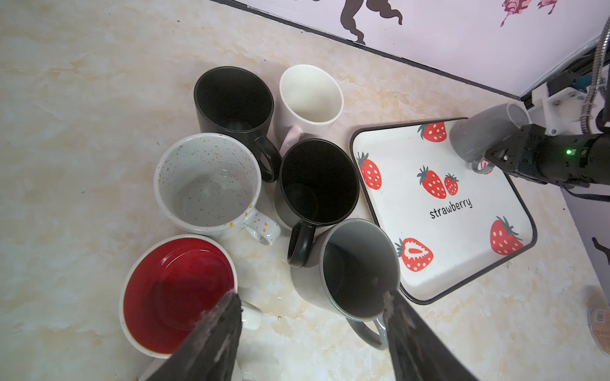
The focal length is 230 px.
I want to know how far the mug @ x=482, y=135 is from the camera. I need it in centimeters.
40.3
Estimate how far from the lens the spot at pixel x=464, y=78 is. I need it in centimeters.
59.7
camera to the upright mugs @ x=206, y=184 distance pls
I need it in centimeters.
28.7
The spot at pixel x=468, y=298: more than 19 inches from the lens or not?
Nope
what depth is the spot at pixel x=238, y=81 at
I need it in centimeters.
26.1
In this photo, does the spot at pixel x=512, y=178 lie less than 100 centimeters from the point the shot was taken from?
Yep
